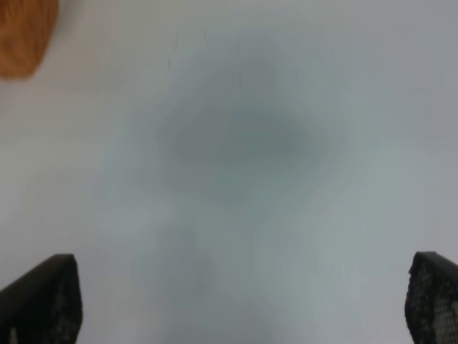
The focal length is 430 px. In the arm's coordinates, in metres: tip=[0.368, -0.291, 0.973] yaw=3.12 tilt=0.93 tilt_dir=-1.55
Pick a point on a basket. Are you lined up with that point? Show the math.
Basket: at (21, 36)
Where the gripper would land if it went straight down: below the image
Offset right in the image ≈ -0.190 m
Offset up in the image ≈ 0.276 m
Image right, in the arm's axes = (cos(yaw), sin(yaw)) = (cos(3.12), sin(3.12)) = (-1.000, 0.022)
Image up, in the arm's axes = (-sin(yaw), cos(yaw)) = (-0.022, -1.000)
Move = offset right × image right + offset up × image up = -0.190 × (-1.000, 0.022) + 0.276 × (-0.022, -1.000) = (0.184, -0.280) m
Goal = tip + move = (0.368, -0.291) + (0.184, -0.280) = (0.552, -0.571) m
Length of the move = √(0.184² + (-0.280)²) = 0.335 m
Lined up (within 0.02 m)? 0.335 ≥ 0.02, so no
